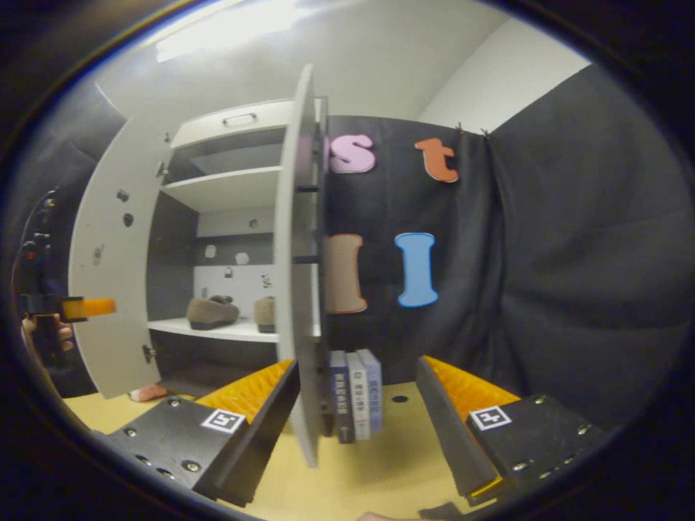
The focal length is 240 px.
In this photo, of pixel column 389, row 238 and pixel column 216, row 124, the one closer to the camera is pixel column 216, row 124.
Pixel column 266, row 137 is at a depth of 0.590m.
The range from the camera to pixel column 456, row 174 is 0.912m.
The vector from pixel column 266, row 137 to pixel column 456, row 174 has a length of 0.817m.
